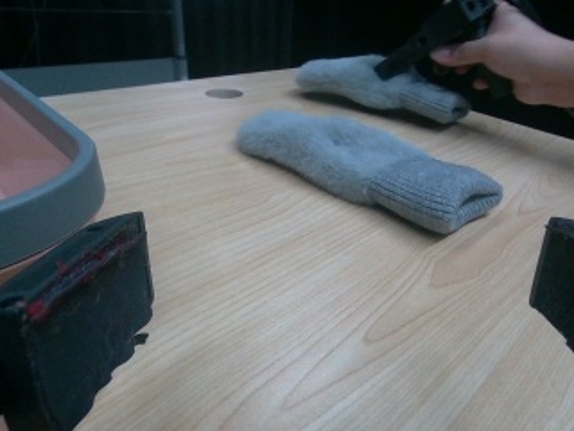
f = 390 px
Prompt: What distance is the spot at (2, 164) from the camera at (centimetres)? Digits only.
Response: 24.5

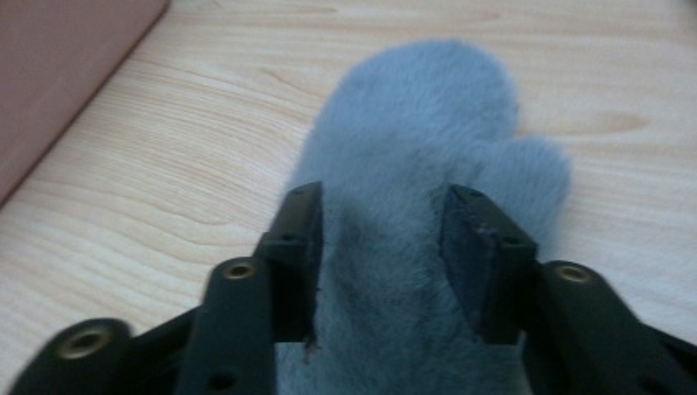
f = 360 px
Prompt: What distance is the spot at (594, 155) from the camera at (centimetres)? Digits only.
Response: 14.4

